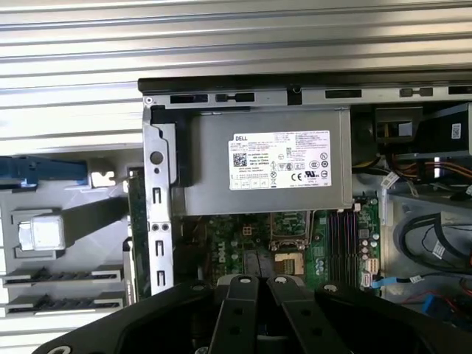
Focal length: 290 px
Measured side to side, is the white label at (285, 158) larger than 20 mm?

yes

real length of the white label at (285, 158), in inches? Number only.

3.0

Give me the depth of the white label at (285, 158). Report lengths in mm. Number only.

223

